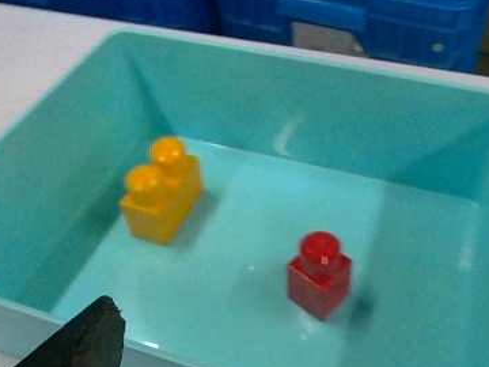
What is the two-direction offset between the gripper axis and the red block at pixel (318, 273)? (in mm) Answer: 3 millimetres right and 148 millimetres down.
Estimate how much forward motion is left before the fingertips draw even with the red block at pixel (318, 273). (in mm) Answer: Approx. 185 millimetres.
